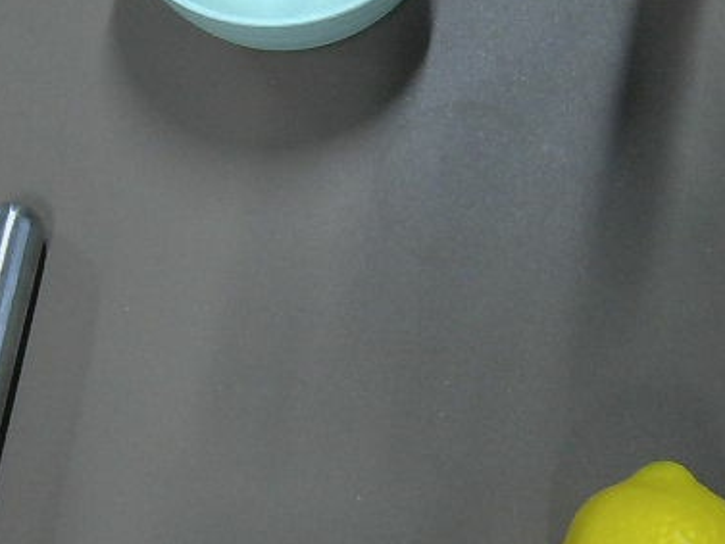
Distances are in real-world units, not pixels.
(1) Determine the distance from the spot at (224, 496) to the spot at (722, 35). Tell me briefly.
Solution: About 26.8 centimetres.
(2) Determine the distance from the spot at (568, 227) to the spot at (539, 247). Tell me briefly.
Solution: About 1.4 centimetres.
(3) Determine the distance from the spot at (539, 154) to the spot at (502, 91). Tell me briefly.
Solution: About 3.1 centimetres.
